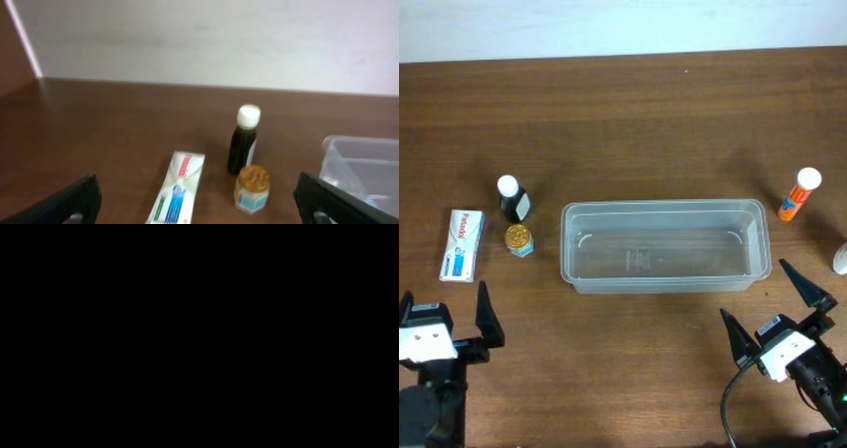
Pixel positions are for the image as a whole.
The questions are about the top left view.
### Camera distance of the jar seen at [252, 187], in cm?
26

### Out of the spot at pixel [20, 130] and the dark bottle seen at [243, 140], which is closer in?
dark bottle seen at [243, 140]

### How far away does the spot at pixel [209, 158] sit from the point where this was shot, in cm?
37

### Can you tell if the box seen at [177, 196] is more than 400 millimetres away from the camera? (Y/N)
N.

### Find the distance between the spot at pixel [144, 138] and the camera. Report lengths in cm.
41

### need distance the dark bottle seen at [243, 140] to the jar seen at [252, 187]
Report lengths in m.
0.07

